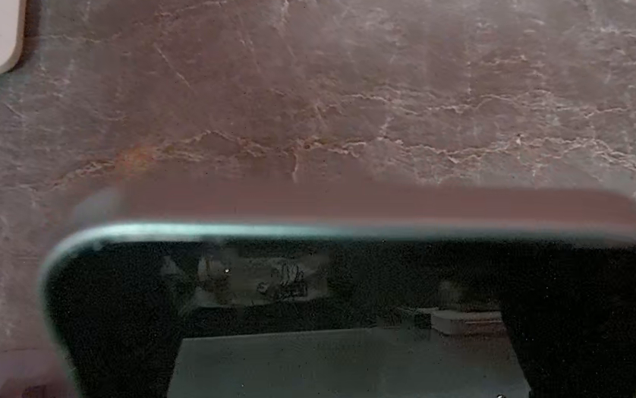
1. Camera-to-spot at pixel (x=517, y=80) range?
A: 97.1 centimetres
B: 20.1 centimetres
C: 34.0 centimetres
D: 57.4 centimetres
B: 20.1 centimetres
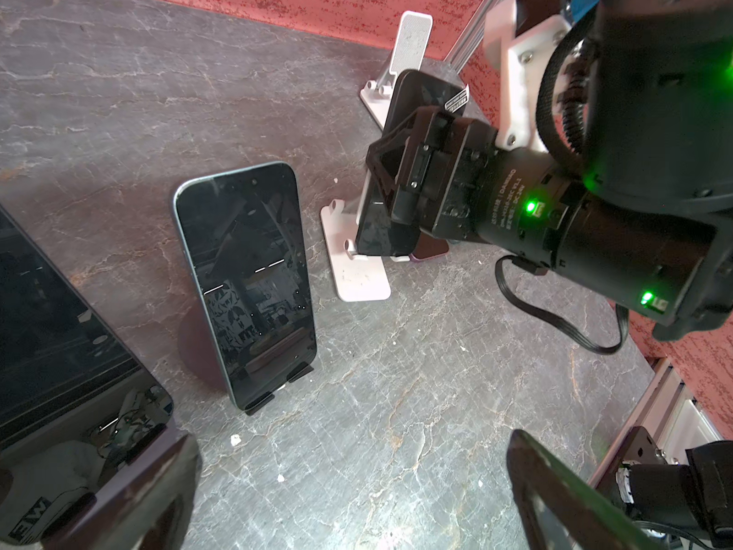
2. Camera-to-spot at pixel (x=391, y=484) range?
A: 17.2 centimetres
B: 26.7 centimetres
B: 26.7 centimetres
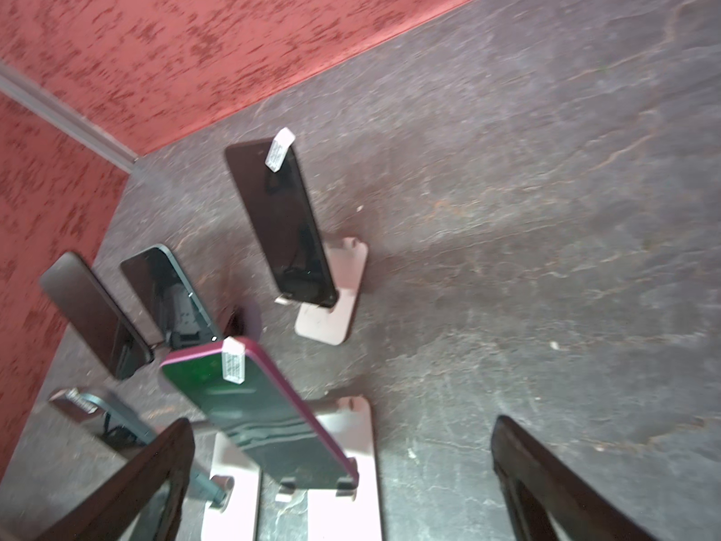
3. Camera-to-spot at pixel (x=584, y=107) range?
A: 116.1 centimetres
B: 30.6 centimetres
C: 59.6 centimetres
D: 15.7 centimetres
B: 30.6 centimetres
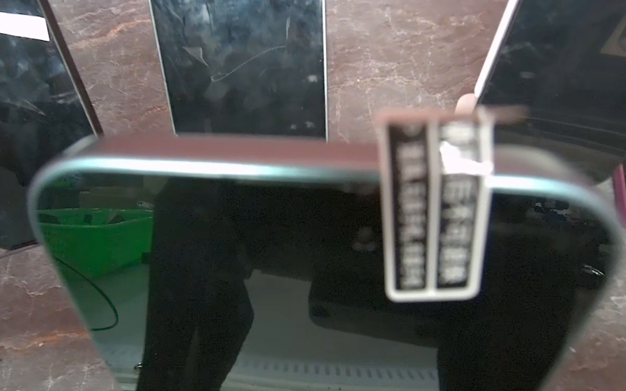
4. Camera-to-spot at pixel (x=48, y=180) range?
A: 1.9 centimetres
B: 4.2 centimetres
B: 4.2 centimetres
